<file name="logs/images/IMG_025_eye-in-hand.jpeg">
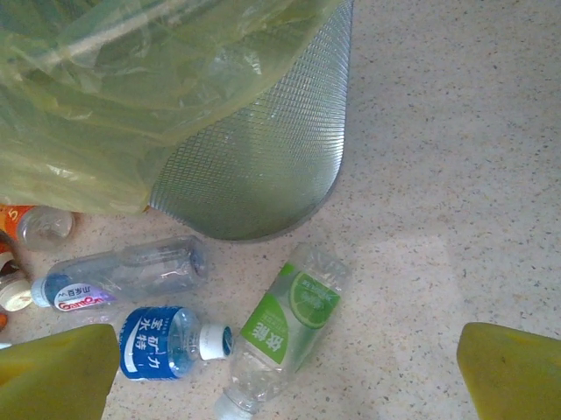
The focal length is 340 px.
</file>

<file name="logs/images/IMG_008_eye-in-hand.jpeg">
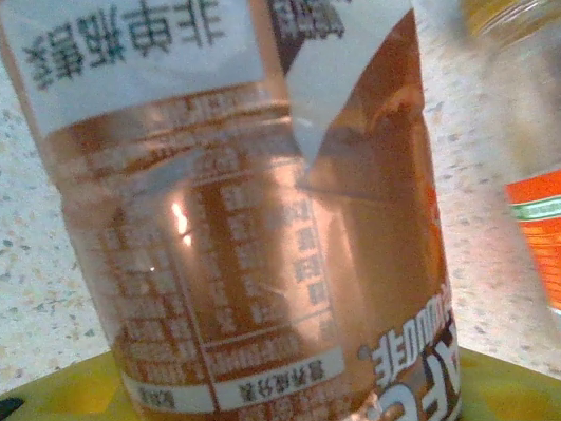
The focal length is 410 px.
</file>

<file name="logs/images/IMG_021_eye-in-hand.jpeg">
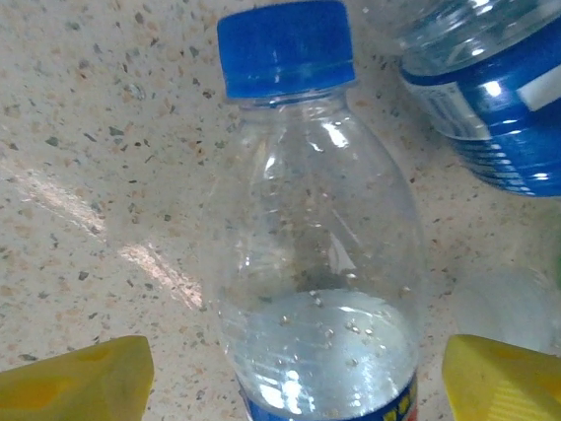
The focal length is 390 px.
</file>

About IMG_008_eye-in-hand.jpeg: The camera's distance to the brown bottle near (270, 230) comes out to 5.0 centimeters.
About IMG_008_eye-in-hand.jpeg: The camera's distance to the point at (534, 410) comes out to 6.6 centimeters.
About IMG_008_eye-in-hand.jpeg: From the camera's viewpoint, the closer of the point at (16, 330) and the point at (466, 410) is the point at (466, 410).
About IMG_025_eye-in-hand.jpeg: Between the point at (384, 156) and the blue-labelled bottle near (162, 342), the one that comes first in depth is the blue-labelled bottle near (162, 342).
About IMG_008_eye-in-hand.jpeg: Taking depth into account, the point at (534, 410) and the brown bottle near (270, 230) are 5.6 centimeters apart.
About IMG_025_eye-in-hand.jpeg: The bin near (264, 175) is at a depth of 22.3 centimeters.
